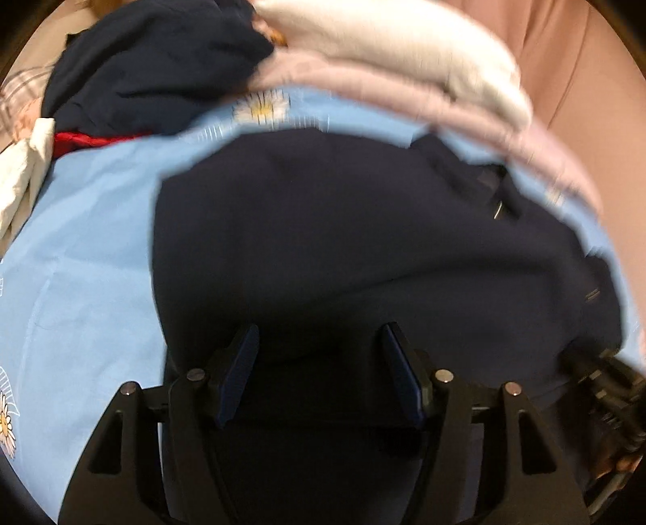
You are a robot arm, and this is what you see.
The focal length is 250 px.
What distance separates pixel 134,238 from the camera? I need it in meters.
0.176
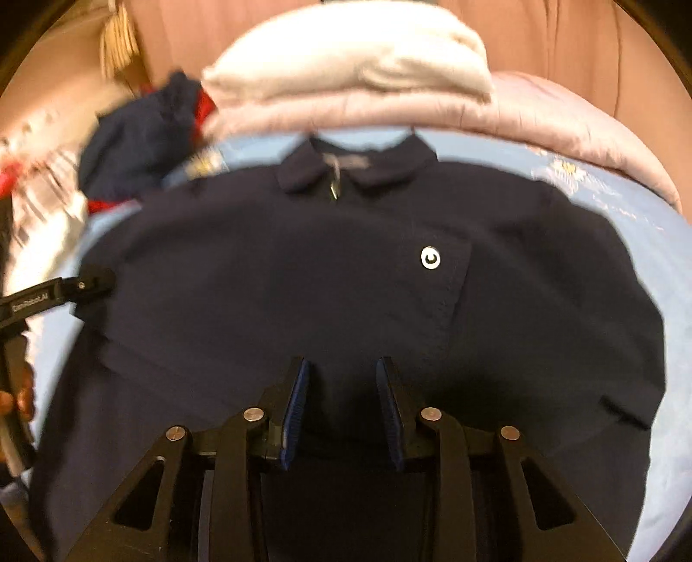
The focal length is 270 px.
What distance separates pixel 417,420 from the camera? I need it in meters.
0.079
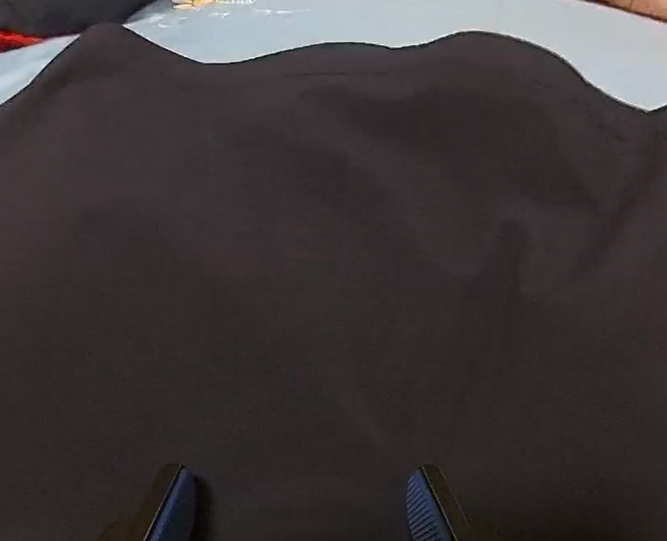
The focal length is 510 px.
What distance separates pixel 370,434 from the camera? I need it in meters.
0.133
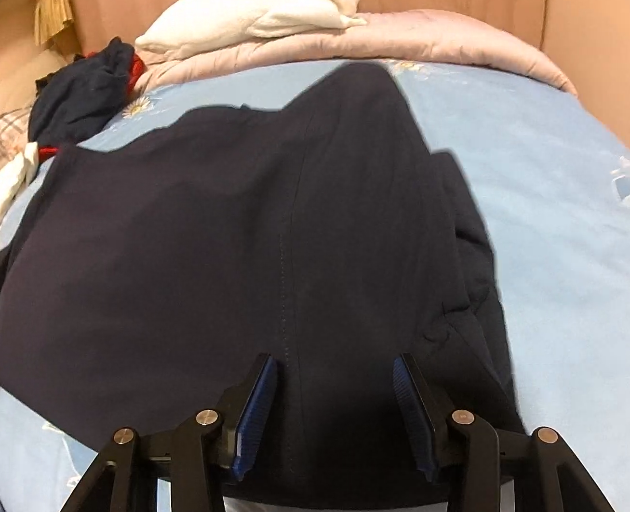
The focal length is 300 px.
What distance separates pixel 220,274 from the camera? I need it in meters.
0.154
